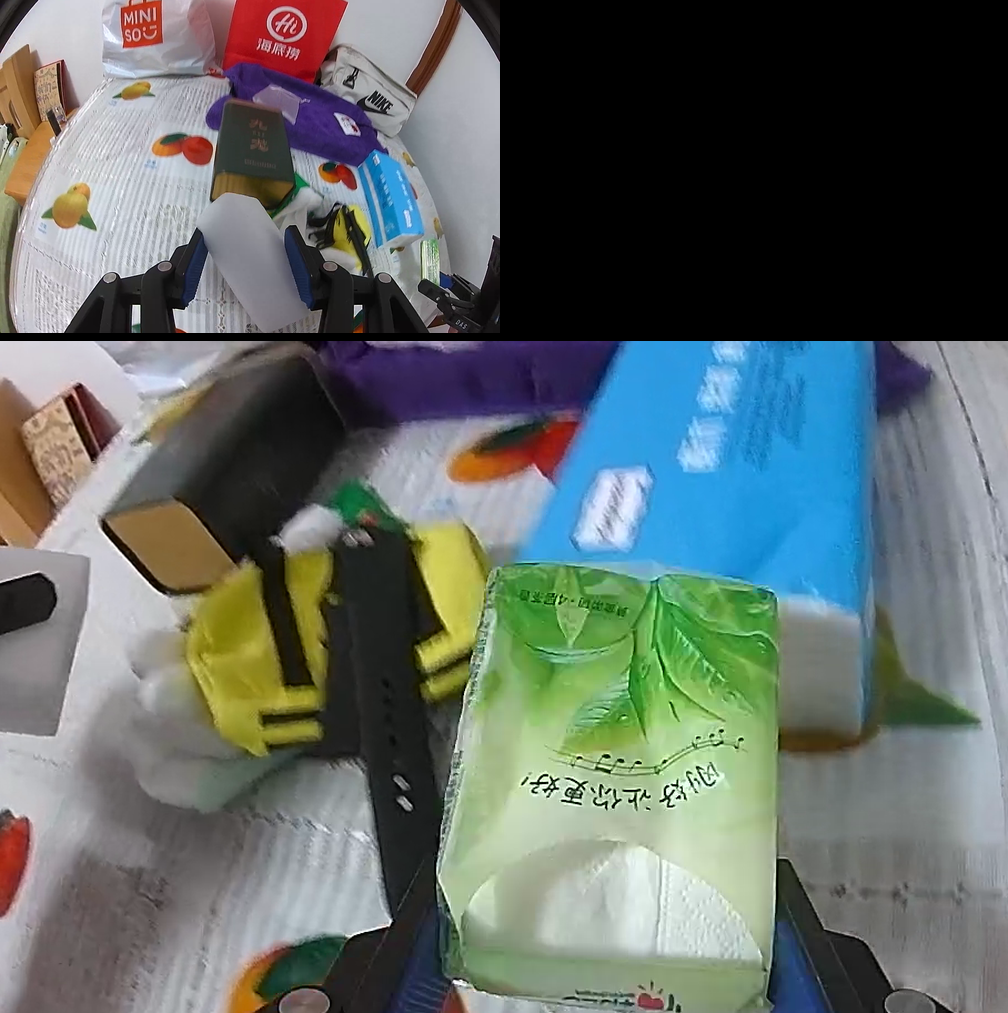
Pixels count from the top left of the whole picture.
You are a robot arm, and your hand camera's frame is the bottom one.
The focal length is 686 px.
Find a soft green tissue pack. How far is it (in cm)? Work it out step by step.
Location: (616, 779)
Endpoints: (451, 777), (777, 804)
Span in pixels = √((777 − 451)² + (804 − 777)²) = 327 px
Physical span ≈ 5.4 cm
Depth = focal length × physical span ÷ span in pixels = 686 × 5.4 ÷ 327 = 11.3 cm
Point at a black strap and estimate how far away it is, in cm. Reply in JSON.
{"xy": [384, 712], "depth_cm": 19.7}
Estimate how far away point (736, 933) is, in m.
0.099
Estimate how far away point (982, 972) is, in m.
0.138
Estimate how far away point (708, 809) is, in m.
0.108
